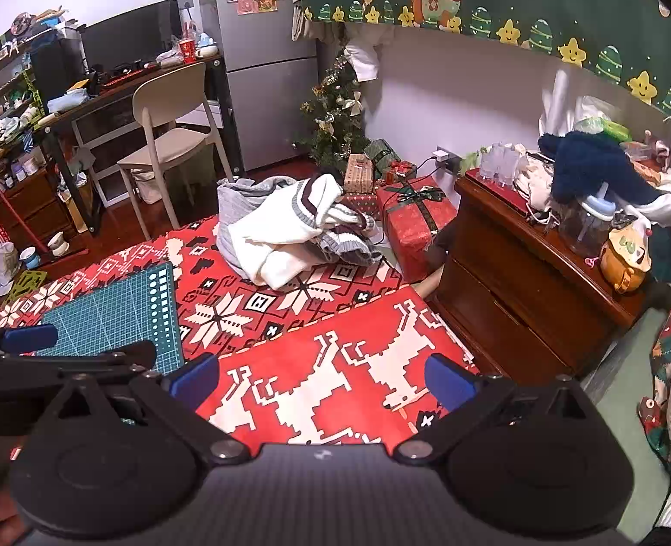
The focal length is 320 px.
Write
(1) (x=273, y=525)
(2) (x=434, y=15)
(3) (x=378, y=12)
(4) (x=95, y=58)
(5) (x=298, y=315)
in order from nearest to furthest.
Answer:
(1) (x=273, y=525) → (5) (x=298, y=315) → (2) (x=434, y=15) → (3) (x=378, y=12) → (4) (x=95, y=58)

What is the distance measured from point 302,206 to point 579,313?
0.561 meters

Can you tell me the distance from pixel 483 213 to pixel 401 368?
1.519ft

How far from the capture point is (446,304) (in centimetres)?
94.1

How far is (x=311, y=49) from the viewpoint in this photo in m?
1.386

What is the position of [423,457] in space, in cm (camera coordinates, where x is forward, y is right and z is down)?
(5.2, 1.7, 3.5)

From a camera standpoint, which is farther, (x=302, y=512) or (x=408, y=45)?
(x=408, y=45)

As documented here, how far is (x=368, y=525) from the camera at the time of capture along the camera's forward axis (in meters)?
0.036

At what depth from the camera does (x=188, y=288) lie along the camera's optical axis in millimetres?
453

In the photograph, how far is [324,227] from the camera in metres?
0.416

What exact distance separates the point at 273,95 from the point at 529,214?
1422 mm

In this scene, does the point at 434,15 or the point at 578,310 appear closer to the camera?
the point at 578,310

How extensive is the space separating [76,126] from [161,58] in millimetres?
633

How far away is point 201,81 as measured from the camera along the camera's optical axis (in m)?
0.960

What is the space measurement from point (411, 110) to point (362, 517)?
1.392m

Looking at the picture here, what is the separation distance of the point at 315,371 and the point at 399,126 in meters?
1.265

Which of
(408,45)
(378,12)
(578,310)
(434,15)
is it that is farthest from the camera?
(408,45)

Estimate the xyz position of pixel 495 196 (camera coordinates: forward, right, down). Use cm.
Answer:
(62.4, 35.0, -16.8)

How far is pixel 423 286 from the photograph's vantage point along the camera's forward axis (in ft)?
3.520

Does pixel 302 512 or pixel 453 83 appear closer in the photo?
pixel 302 512

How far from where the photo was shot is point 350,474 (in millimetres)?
48

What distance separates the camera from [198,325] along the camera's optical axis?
403 millimetres

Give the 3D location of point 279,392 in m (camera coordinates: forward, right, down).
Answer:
(0.337, -0.062, 0.134)
